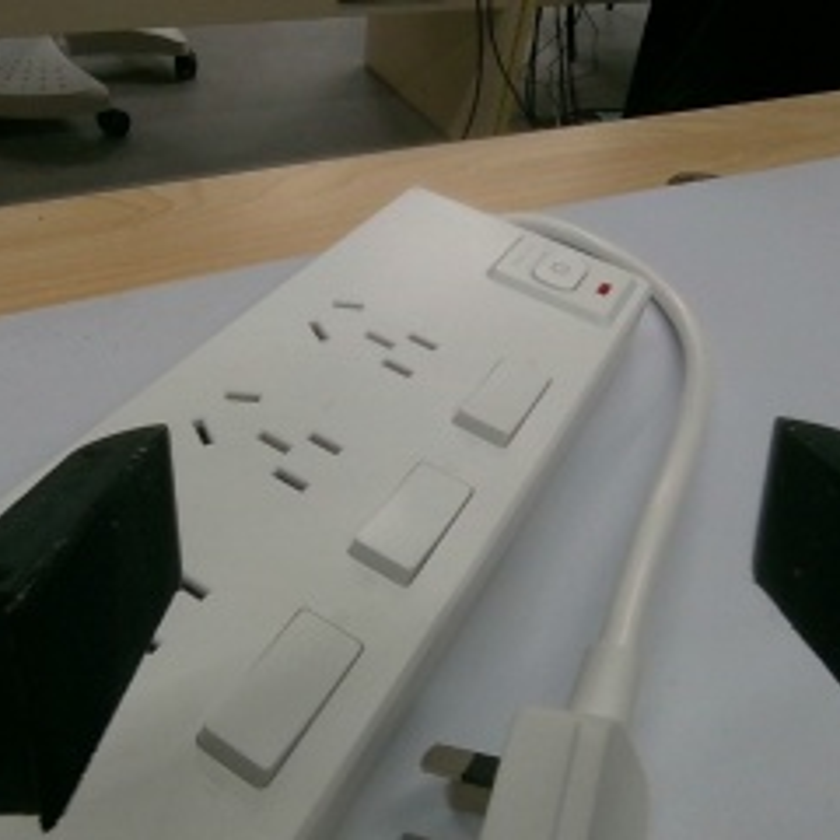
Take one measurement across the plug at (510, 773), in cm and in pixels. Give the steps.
Physical size ≈ 3.5 cm
Opposite edges: (428, 773), (642, 773)
Size in the image = 642 - 428 = 214 px
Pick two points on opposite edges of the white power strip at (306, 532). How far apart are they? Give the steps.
Physical size ≈ 8.6 cm
Opposite edges: (114, 417), (456, 622)
Size in the image = √((456 - 114)² + (622 - 417)²) = 399 px
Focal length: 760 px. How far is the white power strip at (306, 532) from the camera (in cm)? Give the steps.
Distance = focal length · physical size / size in the image = 760 · 8.6 / 399 = 16.4 cm
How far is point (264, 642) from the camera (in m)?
0.134
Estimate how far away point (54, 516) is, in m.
0.075
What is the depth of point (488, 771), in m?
0.127
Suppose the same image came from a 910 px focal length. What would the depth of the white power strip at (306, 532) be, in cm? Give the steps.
Distance = focal length · physical size / size in the image = 910 · 8.6 / 399 = 19.6 cm
